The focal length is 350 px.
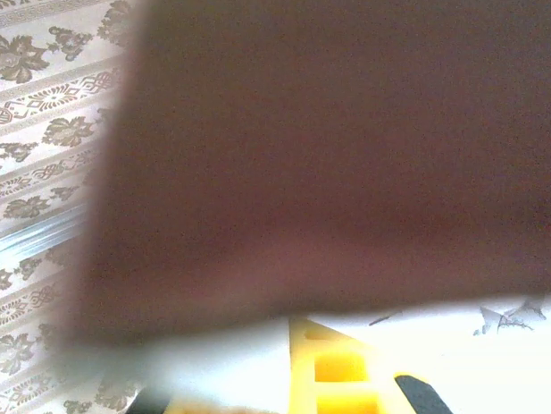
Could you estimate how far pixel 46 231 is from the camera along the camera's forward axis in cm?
67.3

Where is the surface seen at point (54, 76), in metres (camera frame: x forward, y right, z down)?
(0.432, -0.276, -0.162)

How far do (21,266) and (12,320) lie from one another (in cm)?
9.9

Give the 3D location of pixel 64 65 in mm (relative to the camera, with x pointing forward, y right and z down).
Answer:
(428, -259, -174)

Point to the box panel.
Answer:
(332, 152)

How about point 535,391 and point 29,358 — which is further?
point 29,358

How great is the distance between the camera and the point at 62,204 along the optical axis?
0.66 meters

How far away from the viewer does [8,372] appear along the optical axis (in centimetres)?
60.4

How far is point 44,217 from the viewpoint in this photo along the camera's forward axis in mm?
663

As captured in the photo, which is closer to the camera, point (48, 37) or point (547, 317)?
point (547, 317)

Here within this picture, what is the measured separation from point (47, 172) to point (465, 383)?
66.6 cm

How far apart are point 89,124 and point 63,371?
1.411 ft

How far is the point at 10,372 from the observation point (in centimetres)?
60.5

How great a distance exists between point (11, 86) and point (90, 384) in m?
0.49

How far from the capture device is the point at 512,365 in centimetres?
31.0

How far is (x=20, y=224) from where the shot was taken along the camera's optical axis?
2.109 feet

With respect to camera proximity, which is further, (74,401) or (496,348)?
(74,401)

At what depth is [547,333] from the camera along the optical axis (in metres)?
0.26
